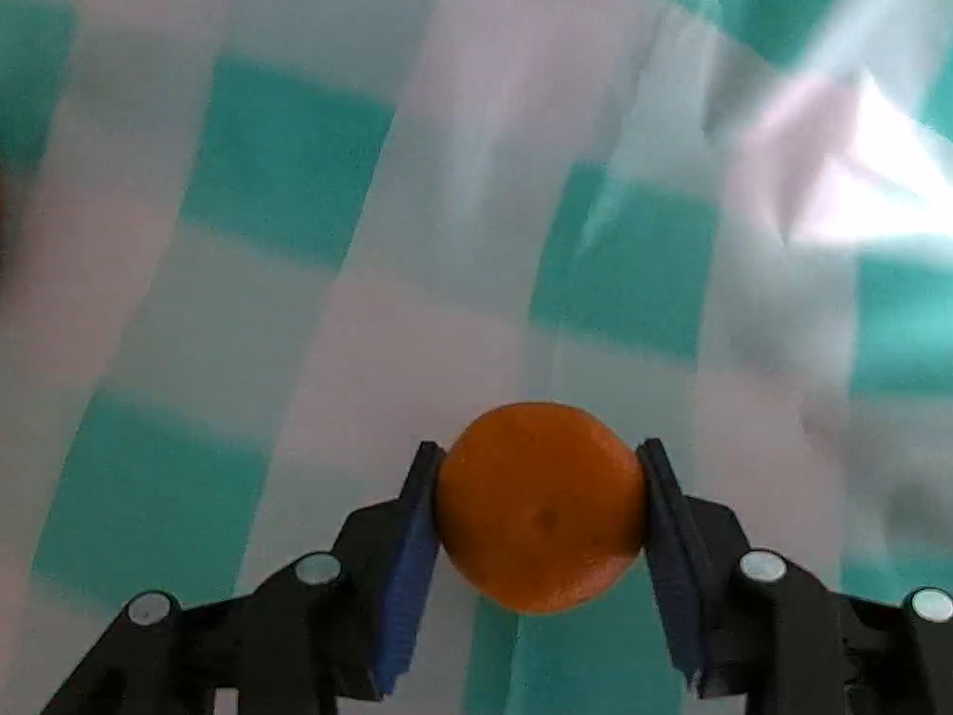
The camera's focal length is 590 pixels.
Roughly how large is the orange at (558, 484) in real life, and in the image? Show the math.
Real size ≈ 3.8 cm
Edges: (468, 580), (611, 430)
Apparent size = √((611 - 468)² + (580 - 430)²) = 207 px
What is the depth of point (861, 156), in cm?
15.8
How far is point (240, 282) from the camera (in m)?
0.15
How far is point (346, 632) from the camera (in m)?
0.07
